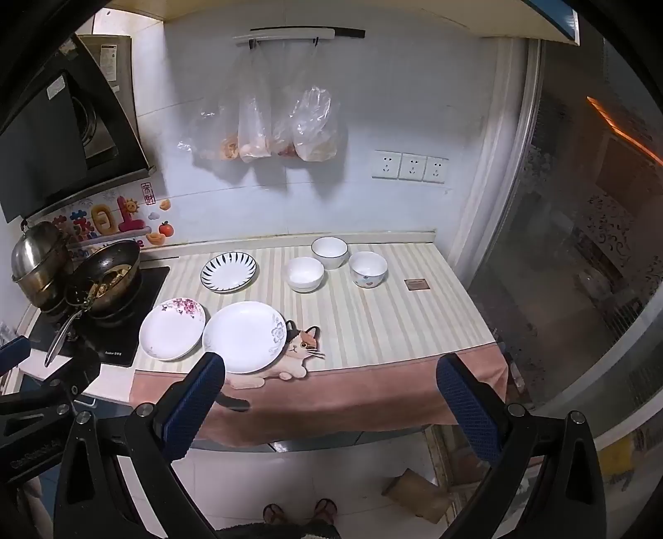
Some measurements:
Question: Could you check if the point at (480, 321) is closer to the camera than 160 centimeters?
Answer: Yes

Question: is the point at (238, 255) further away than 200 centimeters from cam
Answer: No

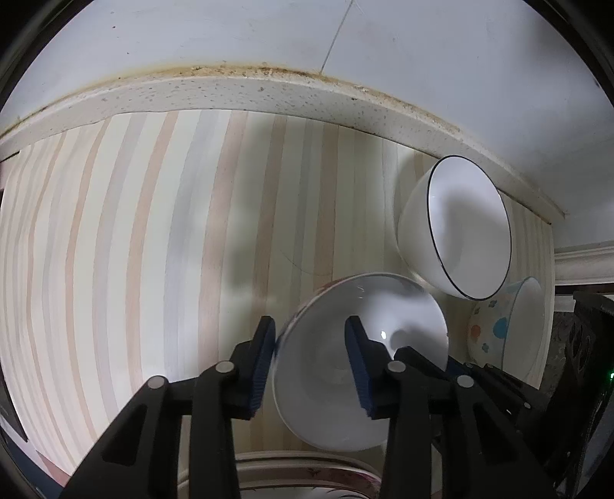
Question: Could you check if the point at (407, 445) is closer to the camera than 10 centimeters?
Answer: Yes

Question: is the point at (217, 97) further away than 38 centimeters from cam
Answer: No

